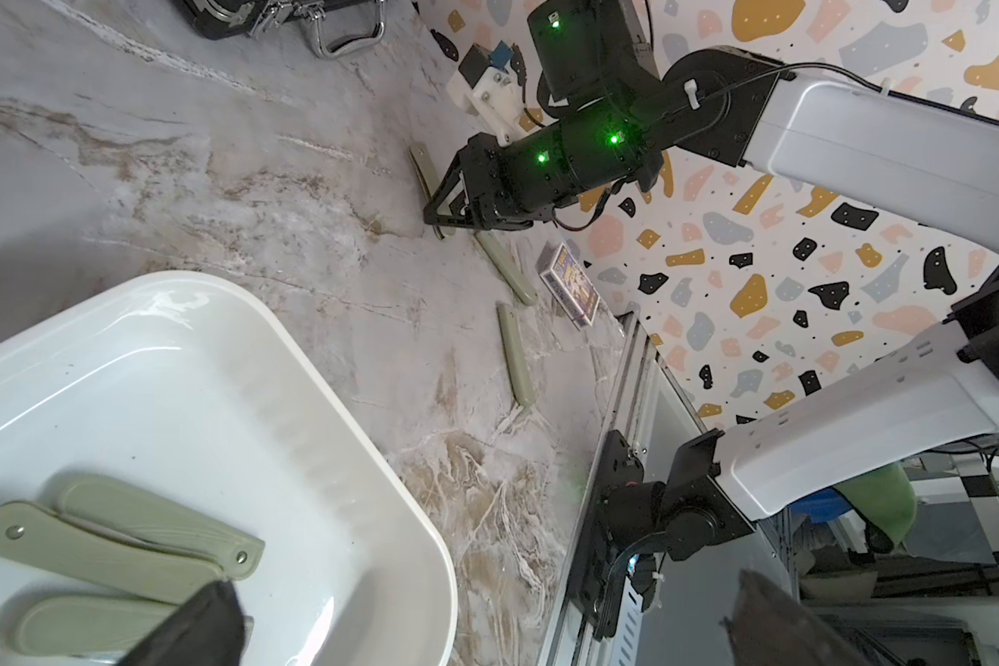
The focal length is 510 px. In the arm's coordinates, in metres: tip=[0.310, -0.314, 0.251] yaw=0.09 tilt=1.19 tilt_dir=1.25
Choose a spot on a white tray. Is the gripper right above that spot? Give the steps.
White tray: at (164, 387)
Going straight down, the gripper lands at: (132, 629)
Gap right in the image ≈ -0.019 m (measured parallel to the ground, though from here the point appears right of the landing spot)
Gap up in the image ≈ 0.107 m
Image right, in the arm's axes = (cos(yaw), sin(yaw)) = (cos(0.09), sin(0.09)) = (0.996, 0.090)
Image up, in the arm's axes = (-sin(yaw), cos(yaw)) = (-0.090, 0.996)
Move = gap right × image right + gap up × image up = -0.019 × (0.996, 0.090) + 0.107 × (-0.090, 0.996) = (-0.029, 0.105) m
Goal = tip + move = (0.310, -0.314) + (-0.029, 0.105) = (0.281, -0.209) m
Length of the move = √((-0.029)² + 0.105²) = 0.109 m
Lined up (within 0.02 m)? 0.109 ≥ 0.02, so no
